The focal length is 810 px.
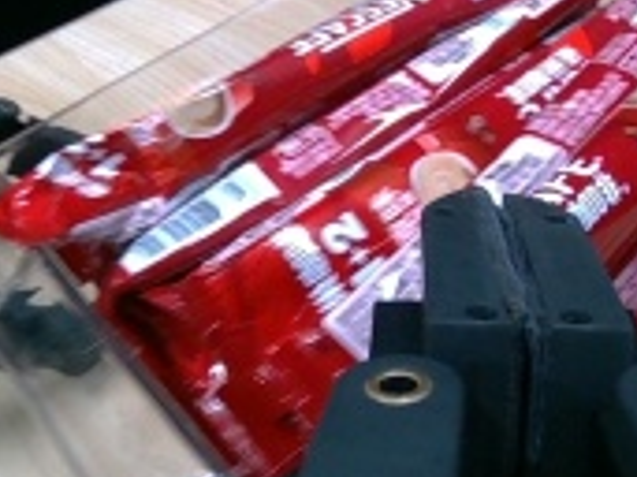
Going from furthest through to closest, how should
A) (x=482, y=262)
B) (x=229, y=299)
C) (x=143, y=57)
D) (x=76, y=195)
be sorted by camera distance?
(x=143, y=57) → (x=76, y=195) → (x=229, y=299) → (x=482, y=262)

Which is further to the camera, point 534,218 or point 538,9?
point 538,9

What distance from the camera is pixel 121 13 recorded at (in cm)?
44.4

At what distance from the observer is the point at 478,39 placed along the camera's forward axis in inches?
7.29

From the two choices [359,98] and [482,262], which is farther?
[359,98]

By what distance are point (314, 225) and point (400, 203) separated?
16 mm

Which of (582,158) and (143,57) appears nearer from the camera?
(582,158)

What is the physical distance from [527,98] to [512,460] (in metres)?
0.095

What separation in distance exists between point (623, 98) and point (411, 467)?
11.1 cm

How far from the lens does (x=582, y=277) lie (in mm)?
85

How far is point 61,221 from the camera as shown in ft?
0.519

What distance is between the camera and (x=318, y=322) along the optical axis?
121mm

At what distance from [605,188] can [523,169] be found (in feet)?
0.048

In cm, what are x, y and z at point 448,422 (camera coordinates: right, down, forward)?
(1.1, 1.5, 6.7)

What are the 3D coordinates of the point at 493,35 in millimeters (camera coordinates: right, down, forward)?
(41, -47, 185)

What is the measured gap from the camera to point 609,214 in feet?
0.440

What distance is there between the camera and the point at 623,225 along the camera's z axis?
136 millimetres

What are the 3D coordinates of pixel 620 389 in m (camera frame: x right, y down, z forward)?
(0.027, 0.014, 0.071)

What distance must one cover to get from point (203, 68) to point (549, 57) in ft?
0.287

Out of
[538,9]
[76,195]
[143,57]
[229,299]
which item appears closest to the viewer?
[229,299]

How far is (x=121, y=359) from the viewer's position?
0.149 metres

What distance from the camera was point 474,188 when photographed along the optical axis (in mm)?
136

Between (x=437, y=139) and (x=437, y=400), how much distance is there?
87 mm
